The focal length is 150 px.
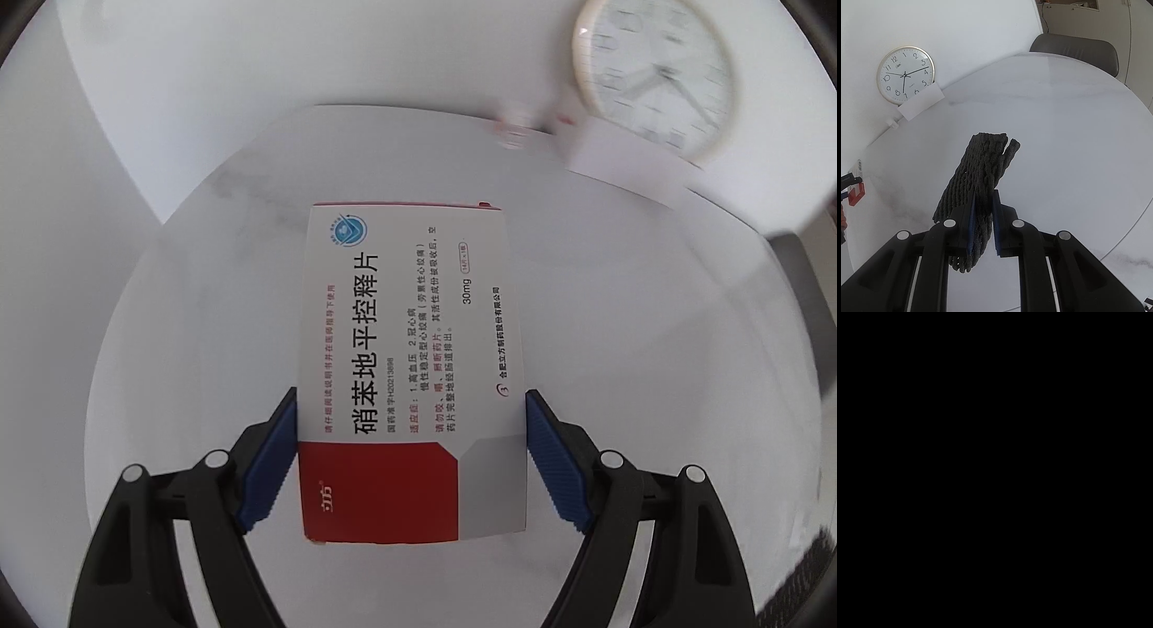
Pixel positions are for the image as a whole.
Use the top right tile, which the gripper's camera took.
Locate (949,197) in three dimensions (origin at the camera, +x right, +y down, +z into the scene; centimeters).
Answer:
(-4.3, 3.9, 12.9)

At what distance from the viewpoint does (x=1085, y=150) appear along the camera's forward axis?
290 mm

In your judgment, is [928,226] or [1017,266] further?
[928,226]

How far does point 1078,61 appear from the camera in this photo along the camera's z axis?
1.632ft

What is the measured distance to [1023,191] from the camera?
11.11 inches

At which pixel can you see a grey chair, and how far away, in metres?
(1074,51), 0.529 metres

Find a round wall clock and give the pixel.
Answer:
(905, 75)

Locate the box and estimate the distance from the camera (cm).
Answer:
[857,194], 26.1 cm

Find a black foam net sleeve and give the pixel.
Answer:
(983, 172)

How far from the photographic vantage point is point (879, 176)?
42.7 cm

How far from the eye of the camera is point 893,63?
0.413 m

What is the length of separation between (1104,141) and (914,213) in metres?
0.488

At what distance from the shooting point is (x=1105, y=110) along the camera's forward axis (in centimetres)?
32.9

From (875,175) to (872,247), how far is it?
11.02 inches

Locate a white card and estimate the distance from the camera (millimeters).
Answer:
(921, 105), 540 millimeters

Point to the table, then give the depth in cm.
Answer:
[1082,155], 28.8 cm

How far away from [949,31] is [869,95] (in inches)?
17.42

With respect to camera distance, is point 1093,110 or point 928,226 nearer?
point 928,226

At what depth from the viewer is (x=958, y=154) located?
377mm

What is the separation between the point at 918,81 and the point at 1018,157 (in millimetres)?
507

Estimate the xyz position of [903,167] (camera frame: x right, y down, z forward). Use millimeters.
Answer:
(-291, 37, 409)

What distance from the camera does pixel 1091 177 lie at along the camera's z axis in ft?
0.840

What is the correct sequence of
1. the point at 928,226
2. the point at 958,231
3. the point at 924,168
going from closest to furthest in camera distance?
1. the point at 958,231
2. the point at 928,226
3. the point at 924,168
